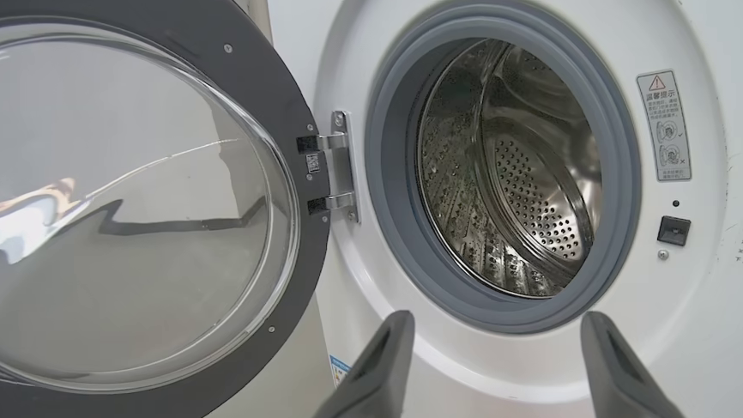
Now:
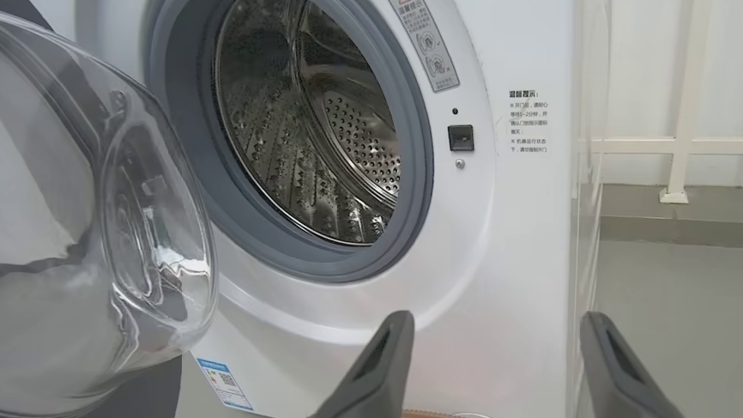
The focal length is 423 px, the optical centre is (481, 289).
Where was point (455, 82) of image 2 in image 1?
[685, 176]
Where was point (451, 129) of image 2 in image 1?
[666, 219]
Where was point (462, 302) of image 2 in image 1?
hidden
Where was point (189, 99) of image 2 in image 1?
[398, 131]
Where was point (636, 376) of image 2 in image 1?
on the gripper
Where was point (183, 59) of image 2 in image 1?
[406, 96]
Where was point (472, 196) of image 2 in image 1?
[665, 288]
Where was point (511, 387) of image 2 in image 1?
out of view
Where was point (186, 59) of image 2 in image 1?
[408, 96]
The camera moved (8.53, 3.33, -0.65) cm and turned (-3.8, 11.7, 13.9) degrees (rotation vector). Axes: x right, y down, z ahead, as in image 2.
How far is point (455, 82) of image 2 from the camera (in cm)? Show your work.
Match in image 1: (685, 176)
Lens distortion: small
Without the rotation = (685, 176) rotated by (3.8, -11.7, -13.9) degrees = (557, 120)
Disparity in x = 557 - 455 = 102 px
Pixels from centre = 557 - 481 = 76 px
Depth = (focal length * move right - pixels from centre * move ahead) / disparity = (423 * 8.53 - 76 * (-0.65)) / 102 = (3608.19 - (-49.4)) / 102 = 3657.59 / 102 = 35.9 cm
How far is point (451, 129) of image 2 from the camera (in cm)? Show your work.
Match in image 1: (666, 219)
Lens distortion: small
Without the rotation = (666, 219) rotated by (3.8, -11.7, -13.9) degrees = (549, 164)
Disparity in x = 549 - 451 = 98 px
Pixels from centre = 549 - 481 = 68 px
Depth = (focal length * move right - pixels from centre * move ahead) / disparity = (423 * 8.53 - 68 * (-0.65)) / 98 = (3608.19 - (-44.2)) / 98 = 3652.39 / 98 = 37.3 cm
